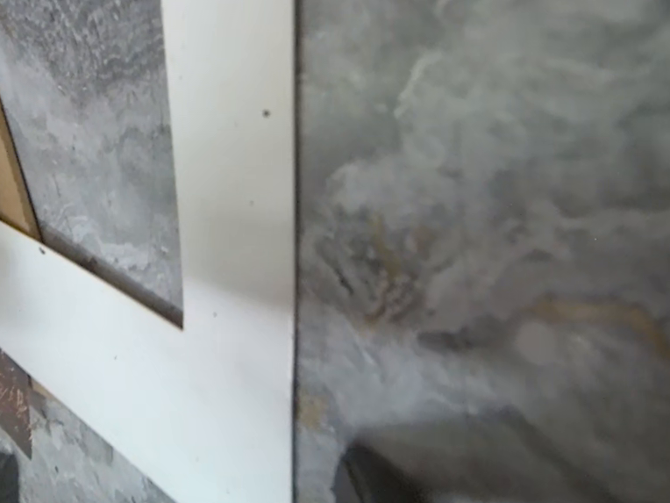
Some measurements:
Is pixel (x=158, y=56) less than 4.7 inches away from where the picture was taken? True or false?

true

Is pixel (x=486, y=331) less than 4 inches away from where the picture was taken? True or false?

true

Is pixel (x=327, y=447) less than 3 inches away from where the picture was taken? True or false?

false

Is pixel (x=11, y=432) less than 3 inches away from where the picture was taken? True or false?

false

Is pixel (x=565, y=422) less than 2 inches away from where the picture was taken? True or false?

false

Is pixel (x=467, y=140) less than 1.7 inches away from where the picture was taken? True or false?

false

